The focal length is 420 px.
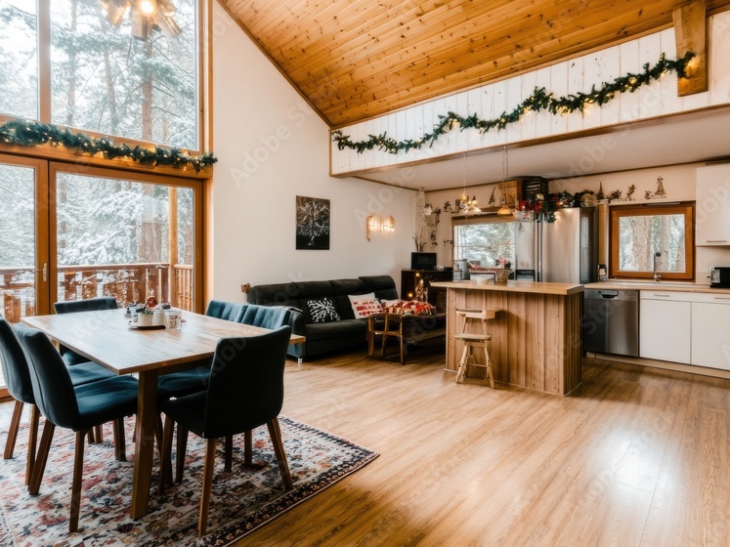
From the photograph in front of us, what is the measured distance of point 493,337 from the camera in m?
4.38

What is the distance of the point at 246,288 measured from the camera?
17.3ft

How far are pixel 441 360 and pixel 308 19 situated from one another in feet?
14.2

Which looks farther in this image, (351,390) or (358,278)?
(358,278)

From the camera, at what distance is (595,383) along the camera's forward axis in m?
4.36

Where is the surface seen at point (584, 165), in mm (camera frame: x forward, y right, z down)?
(5487, 2783, -1375)

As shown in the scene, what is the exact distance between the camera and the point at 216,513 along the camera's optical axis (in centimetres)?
203

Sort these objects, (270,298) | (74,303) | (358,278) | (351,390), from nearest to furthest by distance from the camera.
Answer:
1. (74,303)
2. (351,390)
3. (270,298)
4. (358,278)

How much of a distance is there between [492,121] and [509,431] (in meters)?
3.07

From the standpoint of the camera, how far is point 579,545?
1901 millimetres

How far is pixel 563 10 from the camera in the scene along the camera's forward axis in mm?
3724

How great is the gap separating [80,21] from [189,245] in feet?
7.97

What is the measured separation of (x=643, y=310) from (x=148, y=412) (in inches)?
207

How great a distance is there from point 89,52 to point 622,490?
18.3ft

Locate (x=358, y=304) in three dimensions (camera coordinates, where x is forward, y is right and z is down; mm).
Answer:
(5921, -112, 437)

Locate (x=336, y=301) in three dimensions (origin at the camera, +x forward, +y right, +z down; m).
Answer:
(6.02, -0.43, 0.40)

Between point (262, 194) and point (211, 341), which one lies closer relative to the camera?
point (211, 341)

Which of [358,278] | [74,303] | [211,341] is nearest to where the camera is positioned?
[211,341]

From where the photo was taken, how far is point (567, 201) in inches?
228

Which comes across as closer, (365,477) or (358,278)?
(365,477)

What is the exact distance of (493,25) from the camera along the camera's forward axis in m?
4.07

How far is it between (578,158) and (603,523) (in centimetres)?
422

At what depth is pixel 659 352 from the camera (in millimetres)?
4949
